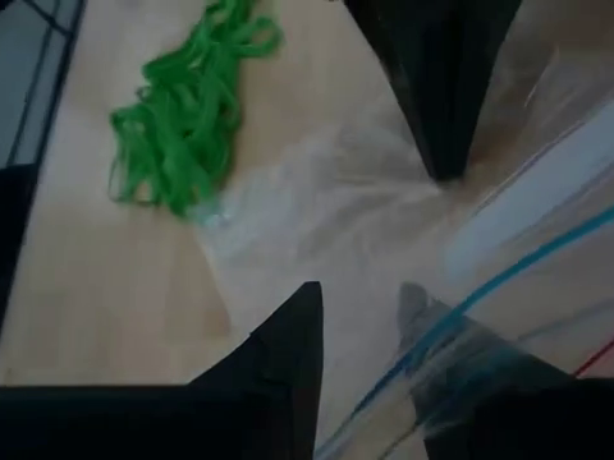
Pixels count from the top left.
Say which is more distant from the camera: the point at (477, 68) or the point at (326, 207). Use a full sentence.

Seen from the camera, of the point at (477, 68) and the point at (326, 207) the further one is the point at (326, 207).

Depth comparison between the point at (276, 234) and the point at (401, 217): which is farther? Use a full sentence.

Of the point at (276, 234) and the point at (401, 217), the one farther from the camera is the point at (276, 234).

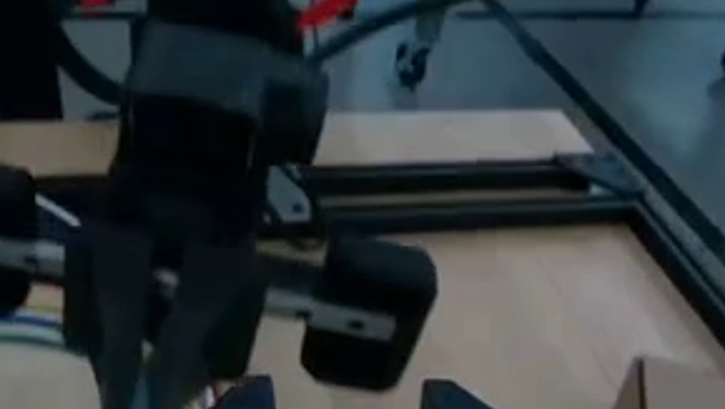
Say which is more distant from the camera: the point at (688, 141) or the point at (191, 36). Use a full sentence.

Seen from the camera, of the point at (688, 141) and the point at (191, 36) the further one is the point at (688, 141).

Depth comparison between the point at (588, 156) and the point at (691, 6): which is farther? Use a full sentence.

Of the point at (588, 156) and the point at (691, 6), the one farther from the camera is the point at (691, 6).

